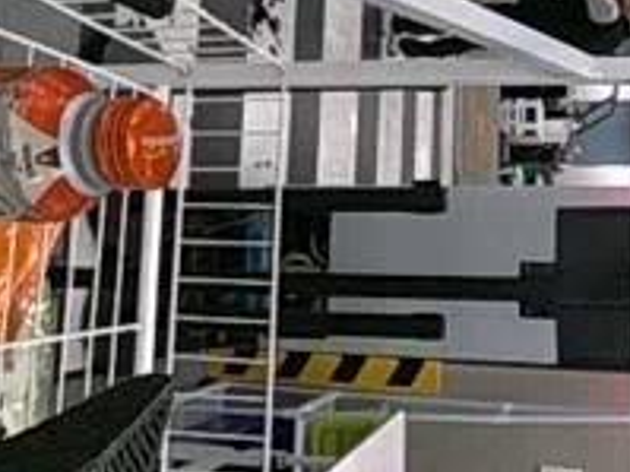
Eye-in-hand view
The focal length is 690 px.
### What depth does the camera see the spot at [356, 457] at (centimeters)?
Close to 135.4 centimeters.

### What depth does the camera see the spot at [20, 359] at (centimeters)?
Close to 55.8 centimeters.

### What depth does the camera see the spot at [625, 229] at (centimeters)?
Close to 133.9 centimeters.

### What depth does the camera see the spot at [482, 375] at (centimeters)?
Close to 208.7 centimeters.

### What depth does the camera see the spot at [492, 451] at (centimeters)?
Close to 203.7 centimeters.

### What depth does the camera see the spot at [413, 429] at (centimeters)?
Close to 215.2 centimeters.

